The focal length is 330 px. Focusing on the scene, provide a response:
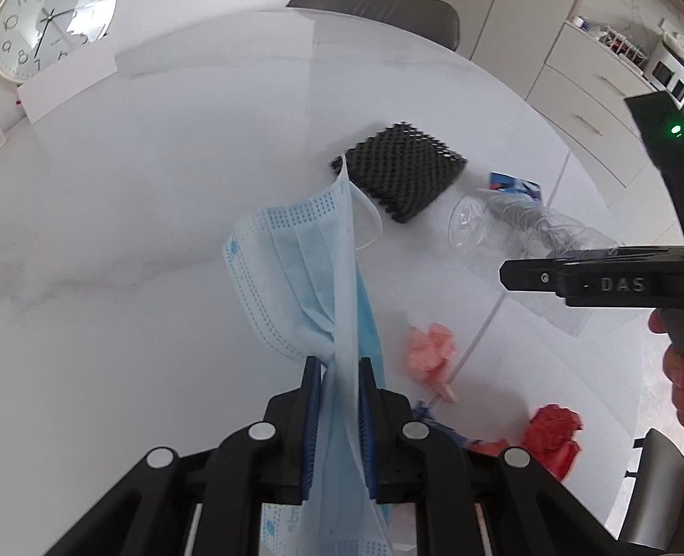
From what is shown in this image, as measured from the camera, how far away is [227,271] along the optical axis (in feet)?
0.815

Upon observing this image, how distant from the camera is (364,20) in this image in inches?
25.75

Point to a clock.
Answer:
(52, 26)

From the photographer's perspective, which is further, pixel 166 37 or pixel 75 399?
pixel 166 37

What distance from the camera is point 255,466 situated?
0.209 feet

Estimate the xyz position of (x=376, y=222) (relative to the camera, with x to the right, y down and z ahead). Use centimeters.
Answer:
(3.2, -5.0, 29.3)

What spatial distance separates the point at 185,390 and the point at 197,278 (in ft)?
0.291

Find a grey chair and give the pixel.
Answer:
[373, 4]

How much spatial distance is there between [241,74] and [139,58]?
0.285 meters

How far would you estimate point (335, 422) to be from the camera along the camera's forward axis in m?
0.111

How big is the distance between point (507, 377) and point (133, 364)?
29.4cm

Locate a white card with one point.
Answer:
[68, 85]

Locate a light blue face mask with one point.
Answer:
(304, 286)

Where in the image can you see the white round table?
[129, 201]

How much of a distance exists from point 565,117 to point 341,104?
1.722 meters

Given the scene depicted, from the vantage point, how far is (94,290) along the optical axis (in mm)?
221

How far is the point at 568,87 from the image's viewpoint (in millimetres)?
1222

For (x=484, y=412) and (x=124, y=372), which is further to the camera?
(x=484, y=412)

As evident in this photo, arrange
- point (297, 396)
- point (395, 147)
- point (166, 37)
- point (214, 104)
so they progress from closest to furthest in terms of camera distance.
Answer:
point (297, 396)
point (395, 147)
point (214, 104)
point (166, 37)

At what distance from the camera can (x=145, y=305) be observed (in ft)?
0.732

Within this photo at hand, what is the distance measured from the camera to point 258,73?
421mm

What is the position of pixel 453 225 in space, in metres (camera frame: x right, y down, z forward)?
(0.108, -0.052, 0.304)

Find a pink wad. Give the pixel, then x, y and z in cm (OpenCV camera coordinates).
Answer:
(429, 345), at (6.3, 4.8, 22.6)
